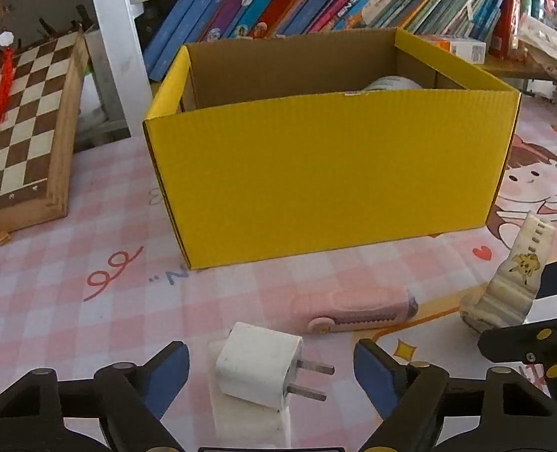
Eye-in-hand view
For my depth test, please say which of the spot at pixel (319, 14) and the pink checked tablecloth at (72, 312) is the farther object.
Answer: Looking at the spot at pixel (319, 14) and the pink checked tablecloth at (72, 312), the one further back is the spot at pixel (319, 14).
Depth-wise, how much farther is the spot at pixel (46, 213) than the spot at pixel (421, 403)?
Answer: The distance from the camera to the spot at pixel (46, 213) minus the distance to the spot at pixel (421, 403) comes out to 24.1 cm.
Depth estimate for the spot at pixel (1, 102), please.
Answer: Measured from the camera, the spot at pixel (1, 102) is 34.3 cm away.
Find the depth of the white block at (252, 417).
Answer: The photo places the white block at (252, 417) at a depth of 13.8 cm.
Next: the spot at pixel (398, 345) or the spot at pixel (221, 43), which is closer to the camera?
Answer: Measured from the camera, the closer of the spot at pixel (398, 345) and the spot at pixel (221, 43) is the spot at pixel (398, 345).
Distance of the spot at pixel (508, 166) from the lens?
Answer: The camera depth at the spot at pixel (508, 166) is 34.4 cm.
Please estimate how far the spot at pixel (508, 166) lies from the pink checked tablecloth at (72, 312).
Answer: Going straight from the spot at pixel (508, 166) to the pink checked tablecloth at (72, 312) covers 43.1 cm.
